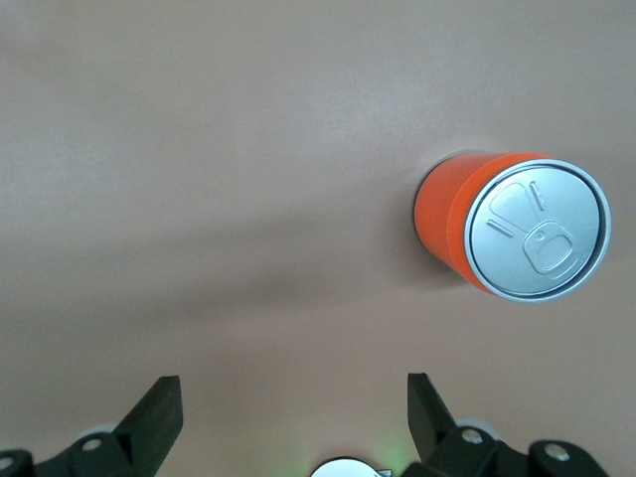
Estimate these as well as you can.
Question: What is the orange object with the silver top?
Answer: It is a beverage can.

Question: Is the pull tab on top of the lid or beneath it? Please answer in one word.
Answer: Top

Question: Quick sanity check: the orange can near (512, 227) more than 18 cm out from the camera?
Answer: yes

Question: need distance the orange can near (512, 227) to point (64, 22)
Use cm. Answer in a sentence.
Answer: A straight line from the orange can near (512, 227) to point (64, 22) would be 68.6 cm long.

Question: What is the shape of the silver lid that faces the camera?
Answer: Round and flat

